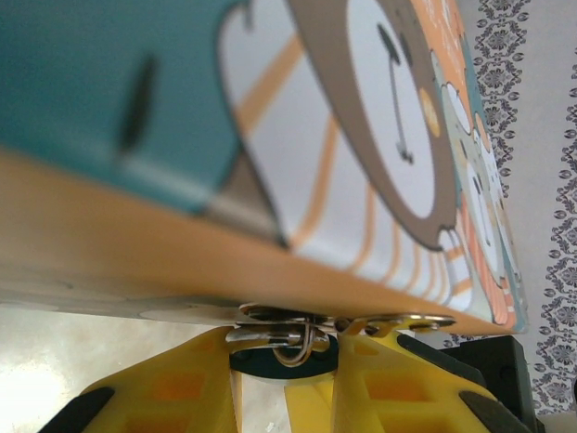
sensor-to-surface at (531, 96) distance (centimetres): 56.1
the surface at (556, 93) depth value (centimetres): 54.5
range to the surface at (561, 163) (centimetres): 54.4
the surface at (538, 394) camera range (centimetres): 56.5
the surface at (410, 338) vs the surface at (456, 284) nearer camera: surface at (456, 284)
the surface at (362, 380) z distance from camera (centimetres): 6.8
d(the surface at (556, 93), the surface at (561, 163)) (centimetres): 10.4
